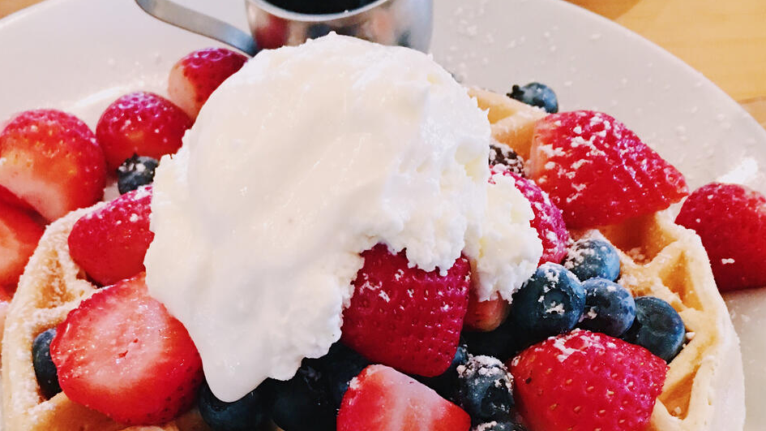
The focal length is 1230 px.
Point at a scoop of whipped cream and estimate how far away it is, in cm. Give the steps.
Location: (322, 200)
Edge pixels: (152, 294), (484, 114)
Span in the image = √((484 - 152)² + (294 - 114)²) = 378 px
True span ≈ 8.5 cm
Distance from the camera = focal length · true span / span in the image = 1230 · 8.5 / 378 = 27.7 cm
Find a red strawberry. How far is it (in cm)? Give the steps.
Location: (587, 391)
Edge pixels: (515, 392), (661, 390)
Span in the image = √((661 - 515)² + (392 - 390)²) = 146 px
True span ≈ 3.4 cm
Distance from the camera = focal length · true span / span in the image = 1230 · 3.4 / 146 = 28.6 cm
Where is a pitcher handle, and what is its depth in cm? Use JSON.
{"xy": [173, 9], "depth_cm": 36.1}
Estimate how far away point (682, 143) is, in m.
0.386
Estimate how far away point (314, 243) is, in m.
0.271
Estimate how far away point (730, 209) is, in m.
0.342
